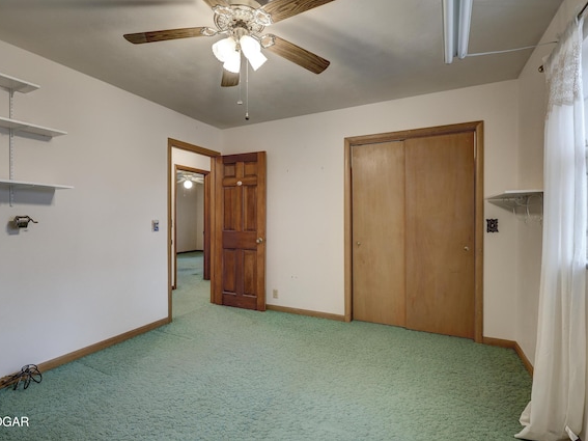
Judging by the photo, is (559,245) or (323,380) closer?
(559,245)

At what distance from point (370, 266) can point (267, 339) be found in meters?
1.44

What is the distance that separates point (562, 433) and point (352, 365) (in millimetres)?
1316

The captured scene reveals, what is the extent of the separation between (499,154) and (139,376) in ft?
12.2

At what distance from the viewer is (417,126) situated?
3370 mm

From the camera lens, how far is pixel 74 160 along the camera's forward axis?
8.78ft

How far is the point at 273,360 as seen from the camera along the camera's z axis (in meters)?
2.70

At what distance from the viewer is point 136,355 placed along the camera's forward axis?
9.05 ft

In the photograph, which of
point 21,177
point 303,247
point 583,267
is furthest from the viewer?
point 303,247

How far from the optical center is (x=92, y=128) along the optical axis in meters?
2.82

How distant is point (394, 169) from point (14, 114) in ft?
11.4

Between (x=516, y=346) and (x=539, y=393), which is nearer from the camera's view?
(x=539, y=393)

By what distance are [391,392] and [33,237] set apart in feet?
9.73

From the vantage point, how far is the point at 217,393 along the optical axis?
2.18 m

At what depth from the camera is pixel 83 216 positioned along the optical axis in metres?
2.75

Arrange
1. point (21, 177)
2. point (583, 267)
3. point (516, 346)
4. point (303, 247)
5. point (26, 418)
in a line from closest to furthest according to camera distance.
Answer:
point (583, 267), point (26, 418), point (21, 177), point (516, 346), point (303, 247)

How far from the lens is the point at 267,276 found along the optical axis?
4.20m

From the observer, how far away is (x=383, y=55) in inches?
98.6

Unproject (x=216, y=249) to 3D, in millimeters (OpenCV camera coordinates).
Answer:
(-1100, 409, 4342)

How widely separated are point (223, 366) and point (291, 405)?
761 mm

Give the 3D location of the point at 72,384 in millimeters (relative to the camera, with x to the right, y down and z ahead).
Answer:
(-1658, 1223, 2263)

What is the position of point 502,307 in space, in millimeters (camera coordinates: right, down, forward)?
(2000, 838, 3069)
